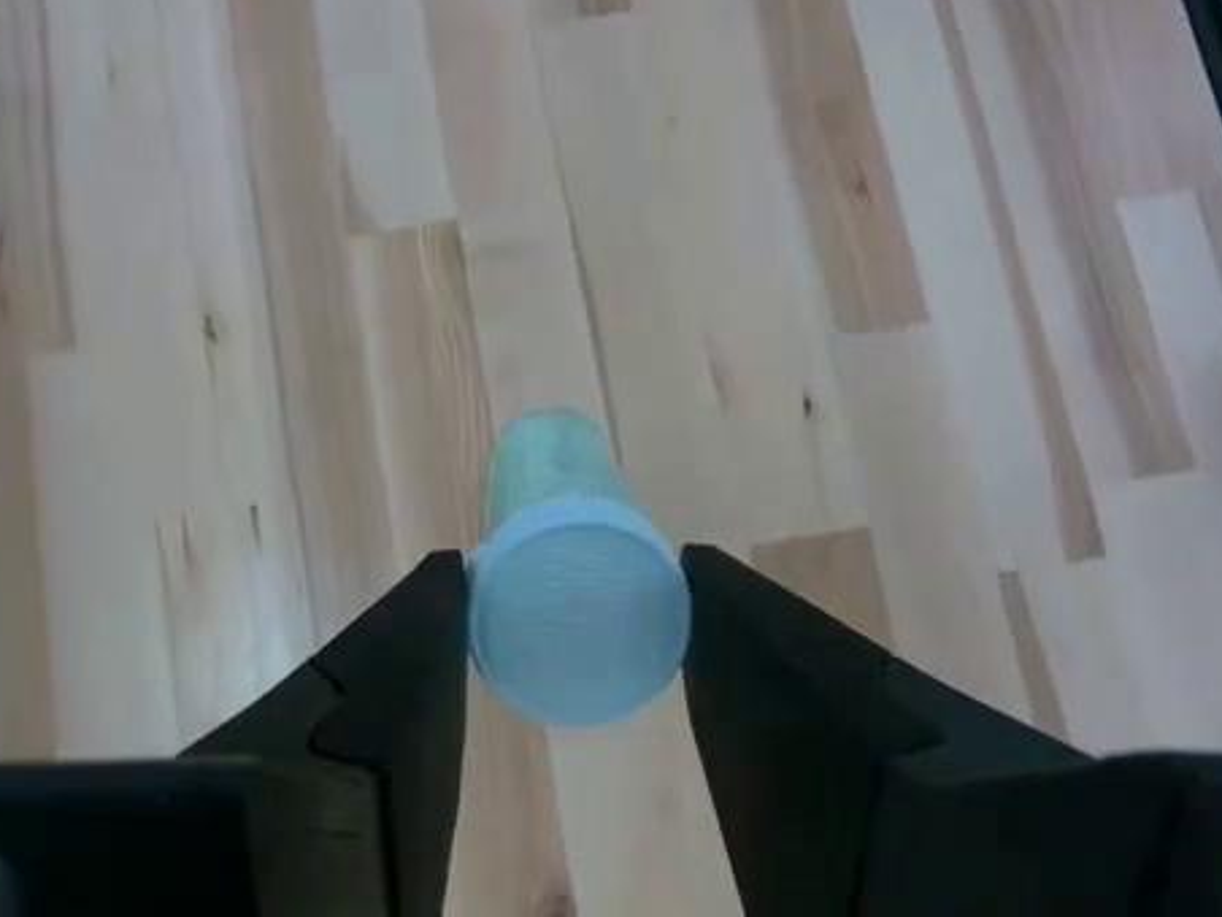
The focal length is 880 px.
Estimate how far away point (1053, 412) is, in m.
0.339
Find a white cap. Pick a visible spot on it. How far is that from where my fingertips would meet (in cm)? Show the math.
Where the fingertips would meet: pixel (568, 591), depth ≈ 11.0 cm
White cap: pixel (577, 574), depth ≈ 9.8 cm
Forward = object depth − fingertip depth = 9.8 − 11.0 = -1.2 cm
Right of the fingertips ≈ 0.0 cm
Down from the fingertips ≈ -0.4 cm
Straight-line distance = √(forward² + right² + down²) = √((-1.2)² + 0.0² + (-0.4)²) = 1.3 cm
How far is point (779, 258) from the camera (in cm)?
34.8
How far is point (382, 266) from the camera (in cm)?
34.7
